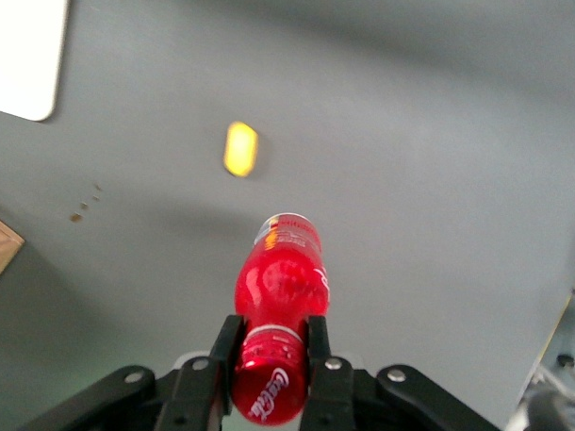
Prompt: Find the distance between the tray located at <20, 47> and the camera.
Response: Its depth is about 58.6cm.

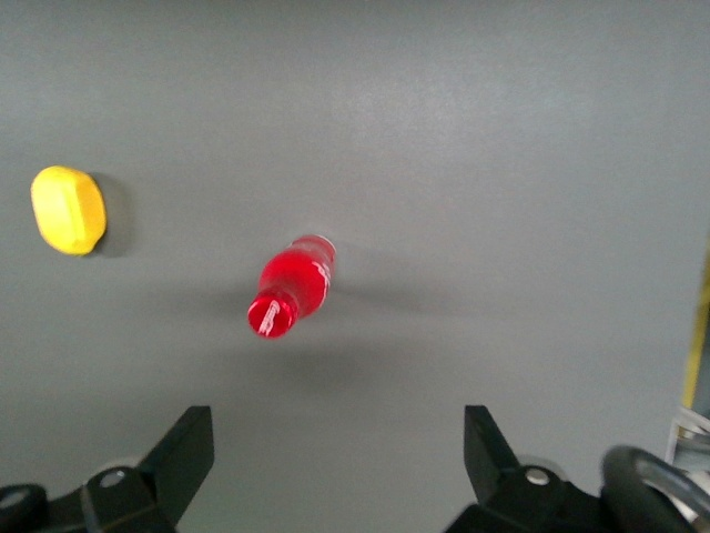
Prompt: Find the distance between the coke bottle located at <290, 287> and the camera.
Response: Its depth is about 27.7cm.

